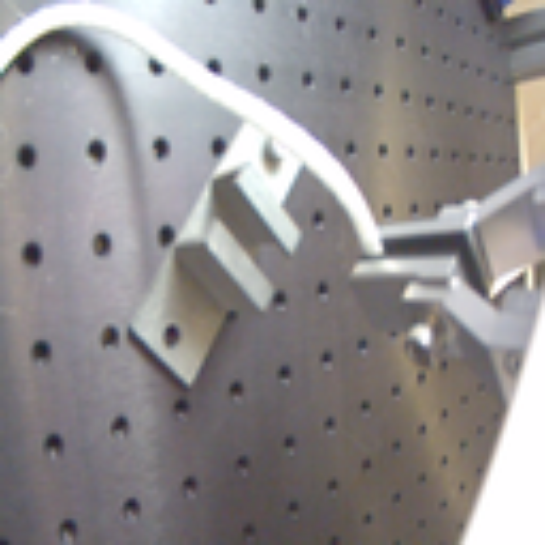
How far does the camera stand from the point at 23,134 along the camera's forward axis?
0.129 metres

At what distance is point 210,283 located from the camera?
0.520 ft

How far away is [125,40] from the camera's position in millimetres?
148

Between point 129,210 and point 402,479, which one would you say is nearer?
point 129,210

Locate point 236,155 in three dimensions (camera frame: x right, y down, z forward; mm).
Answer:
(-16, -36, 174)

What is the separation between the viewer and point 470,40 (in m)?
0.288

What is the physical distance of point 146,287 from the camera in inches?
6.14

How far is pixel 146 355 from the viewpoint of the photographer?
156 millimetres

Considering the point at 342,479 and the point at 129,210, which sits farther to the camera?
the point at 342,479

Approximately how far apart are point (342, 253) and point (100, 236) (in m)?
0.112

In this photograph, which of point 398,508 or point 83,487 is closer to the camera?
point 83,487

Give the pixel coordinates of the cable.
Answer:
(236, 95)

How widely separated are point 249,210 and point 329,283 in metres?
0.064

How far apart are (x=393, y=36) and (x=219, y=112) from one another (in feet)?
0.400

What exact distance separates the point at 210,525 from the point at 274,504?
0.032 m

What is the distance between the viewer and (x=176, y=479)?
0.162m

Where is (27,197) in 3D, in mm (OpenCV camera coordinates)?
(-81, -19, 130)

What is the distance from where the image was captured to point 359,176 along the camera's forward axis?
218 mm
